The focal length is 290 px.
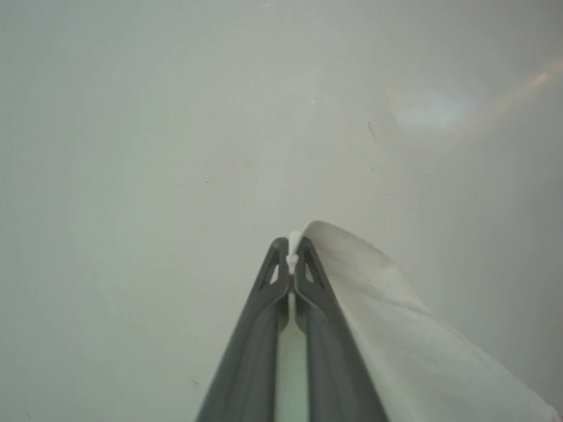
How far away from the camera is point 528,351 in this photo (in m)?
0.566

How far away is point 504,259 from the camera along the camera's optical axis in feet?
1.963

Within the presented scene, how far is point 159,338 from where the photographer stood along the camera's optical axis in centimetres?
43.5

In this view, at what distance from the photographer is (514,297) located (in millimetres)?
586

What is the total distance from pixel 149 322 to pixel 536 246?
2.745 feet

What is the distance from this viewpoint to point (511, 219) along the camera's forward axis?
0.627m

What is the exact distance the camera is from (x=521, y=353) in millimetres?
560

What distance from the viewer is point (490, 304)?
0.575 meters

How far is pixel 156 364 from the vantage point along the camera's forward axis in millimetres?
432

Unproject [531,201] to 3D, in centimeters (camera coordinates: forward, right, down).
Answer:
(65.0, 61.1, -2.5)

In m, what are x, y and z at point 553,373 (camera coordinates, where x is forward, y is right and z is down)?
(0.570, 0.620, 0.372)

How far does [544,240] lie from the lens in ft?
2.107

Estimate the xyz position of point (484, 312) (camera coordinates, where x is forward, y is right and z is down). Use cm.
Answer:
(55.9, 42.8, 21.3)
